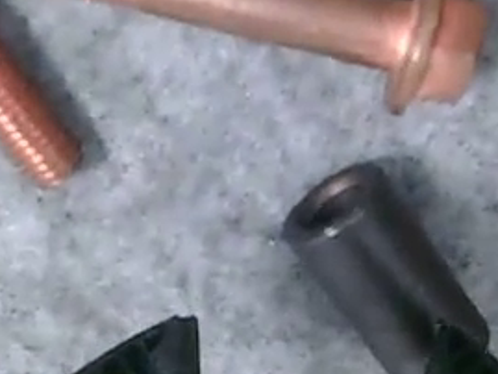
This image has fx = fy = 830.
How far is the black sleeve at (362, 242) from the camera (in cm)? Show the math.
Actual size ≈ 2.9 cm
Edges: (318, 186), (434, 333)
Size in the image = √((434 − 318)² + (333 − 186)²) = 187 px
Depth = focal length × actual size ÷ size in the image = 830 × 2.9 ÷ 187 = 12.9 cm
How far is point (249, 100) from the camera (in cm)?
12.8
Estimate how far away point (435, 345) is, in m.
0.126
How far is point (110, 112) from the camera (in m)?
0.129
